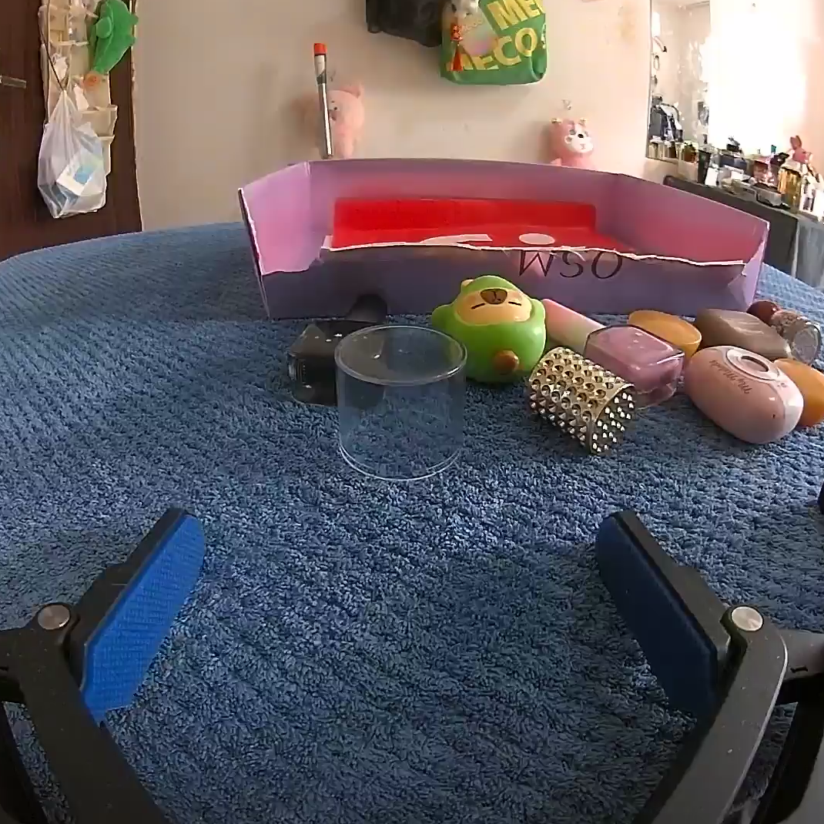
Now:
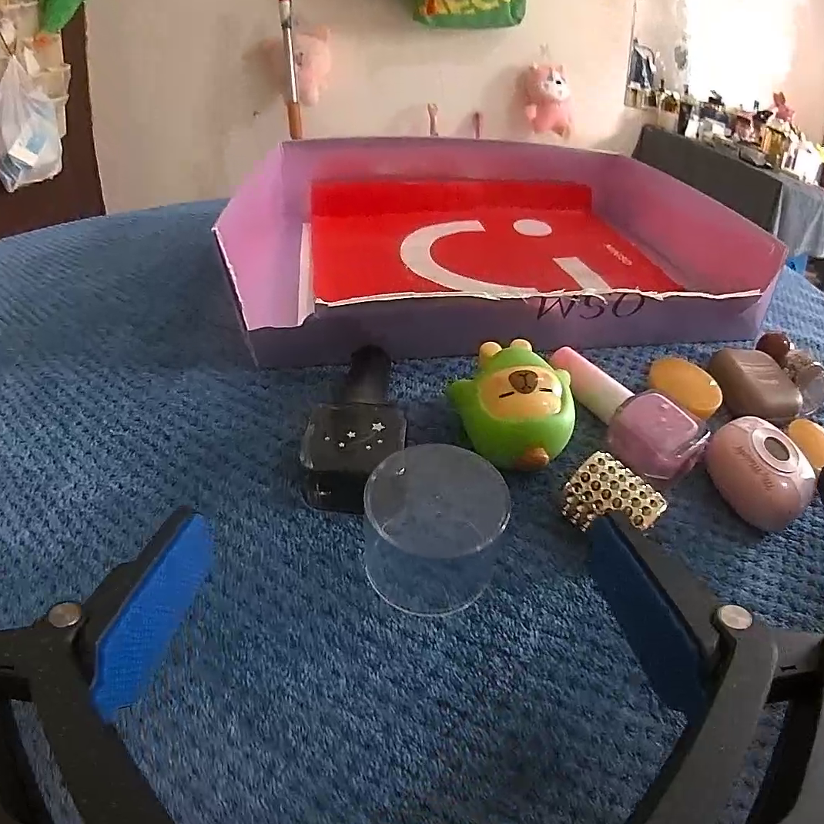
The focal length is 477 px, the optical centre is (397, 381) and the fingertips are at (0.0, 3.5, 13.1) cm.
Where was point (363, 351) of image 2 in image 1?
[363, 297]
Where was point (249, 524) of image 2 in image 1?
[240, 411]
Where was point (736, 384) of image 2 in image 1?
[720, 332]
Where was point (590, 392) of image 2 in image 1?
[566, 327]
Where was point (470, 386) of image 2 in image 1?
[448, 307]
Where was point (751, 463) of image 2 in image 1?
[725, 371]
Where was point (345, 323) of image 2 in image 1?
[346, 269]
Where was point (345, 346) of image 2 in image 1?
[348, 298]
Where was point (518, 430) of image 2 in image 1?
[488, 333]
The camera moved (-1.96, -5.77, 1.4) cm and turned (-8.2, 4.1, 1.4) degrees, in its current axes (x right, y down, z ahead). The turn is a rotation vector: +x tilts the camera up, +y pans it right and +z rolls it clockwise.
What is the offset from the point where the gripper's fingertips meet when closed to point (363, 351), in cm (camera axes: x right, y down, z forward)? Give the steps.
In image 1: (363, 297)
Lens distortion: small
Corrected for the turn = (363, 297) rotated by (8.2, -4.1, -1.4) degrees = (324, 225)
Disparity in y = 225 - 351 = -126 px
Pixels from centre = 225 - 381 = -156 px
Depth = (focal length * move down - pixels from centre * move ahead) / disparity = (477 * (-5.77) - (-156) * 1.4) / (-126) = (-2752.29 - (-218.4)) / (-126) = -2533.89 / (-126) = 20.1 cm
Right of the camera = (x - centre x) * depth / focal length = (363 - 397) * 20.1 / 477 = -1.4 cm
Down from the camera = (y - centre y) * depth / focal length = (351 - 381) * 20.1 / 477 = -1.3 cm
From the fingertips = (right, down, depth) - fingertips = (-1.4, -1.3, 20.1) - (0.0, 3.5, 13.1) = (-1.4, -4.8, 7.0) cm
Between the fingers? no
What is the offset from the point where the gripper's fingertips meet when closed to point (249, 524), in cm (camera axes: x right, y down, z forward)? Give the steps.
In image 1: (240, 411)
Lens distortion: small
Corrected for the turn = (240, 411) rotated by (8.2, -4.1, -1.4) degrees = (201, 347)
Disparity in y = 347 - 524 = -177 px
Pixels from centre = 347 - 381 = -34 px
Depth = (focal length * move down - pixels from centre * move ahead) / disparity = (477 * (-5.77) - (-34) * 1.4) / (-177) = (-2752.29 - (-47.6)) / (-177) = -2704.69 / (-177) = 15.3 cm
Right of the camera: about -5.1 cm
Down from the camera: about 4.9 cm
From the fingertips = (right, down, depth) - fingertips = (-5.1, 4.9, 15.3) - (0.0, 3.5, 13.1) = (-5.1, 1.4, 2.2) cm
Between the fingers? no
